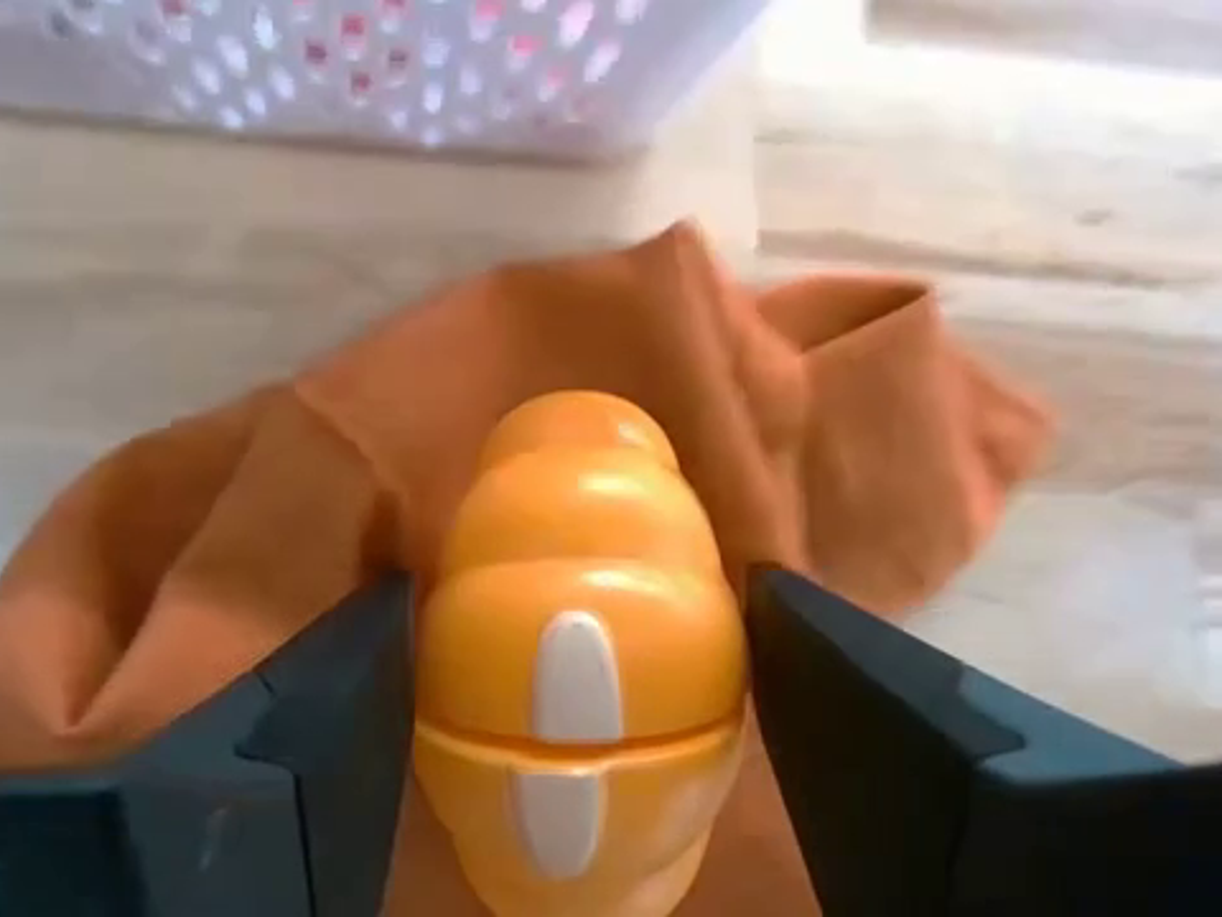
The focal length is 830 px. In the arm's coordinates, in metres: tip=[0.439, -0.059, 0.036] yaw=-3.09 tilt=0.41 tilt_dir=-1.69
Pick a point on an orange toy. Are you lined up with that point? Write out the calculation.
Orange toy: pixel (584, 635)
Spot straight below the gripper: (594, 599)
Offset right in the picture ≈ -0.005 m
Offset up in the picture ≈ -0.001 m
Picture right, in the arm's axes = (cos(yaw), sin(yaw)) = (cos(-3.09), sin(-3.09)) = (-0.999, -0.052)
Picture up, in the arm's axes = (-sin(yaw), cos(yaw)) = (0.052, -0.999)
Move = offset right · picture right + offset up · picture up = -0.005 · (-0.999, -0.052) + (-0.001) · (0.052, -0.999) = (0.005, 0.001) m
Target = tip + move = (0.439, -0.059) + (0.005, 0.001) = (0.444, -0.058) m
Distance to move = √(0.005² + 0.001²) = 0.005 m
Lined up (within 0.02 m)? 0.005 < 0.02, so yes
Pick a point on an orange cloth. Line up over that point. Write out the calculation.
Orange cloth: pixel (856, 441)
Spot straight below the gripper: (594, 599)
Offset right in the picture ≈ 0.053 m
Offset up in the picture ≈ 0.023 m
Picture right, in the arm's axes = (cos(yaw), sin(yaw)) = (cos(-3.09), sin(-3.09)) = (-0.999, -0.052)
Picture up, in the arm's axes = (-sin(yaw), cos(yaw)) = (0.052, -0.999)
Move = offset right · picture right + offset up · picture up = 0.053 · (-0.999, -0.052) + 0.023 · (0.052, -0.999) = (-0.052, -0.026) m
Target = tip + move = (0.439, -0.059) + (-0.052, -0.026) = (0.387, -0.085) m
Distance to move = √((-0.052)² + (-0.026)²) = 0.058 m
Already lined up (within 0.02 m)? 0.058 ≥ 0.02, so no
